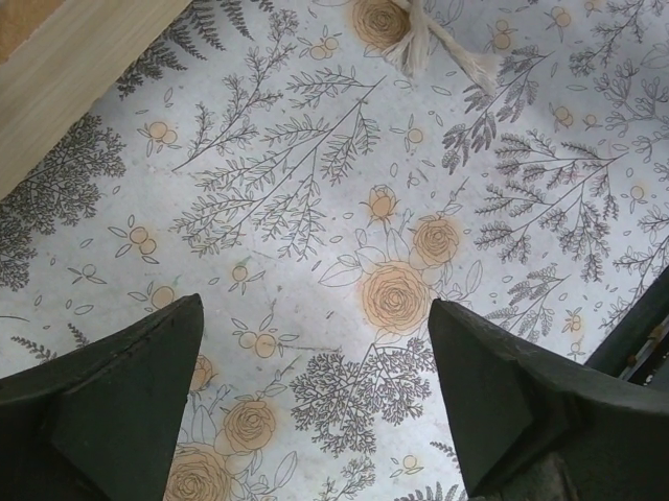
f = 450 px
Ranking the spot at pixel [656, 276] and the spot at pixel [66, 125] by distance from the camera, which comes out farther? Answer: spot at pixel [656, 276]
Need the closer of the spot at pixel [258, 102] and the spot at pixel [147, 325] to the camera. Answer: spot at pixel [147, 325]
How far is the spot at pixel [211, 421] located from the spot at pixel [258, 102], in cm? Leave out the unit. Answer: 18.0
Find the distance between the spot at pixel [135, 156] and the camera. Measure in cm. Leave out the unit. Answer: 24.8
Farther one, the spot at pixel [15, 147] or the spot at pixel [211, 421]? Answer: spot at pixel [211, 421]
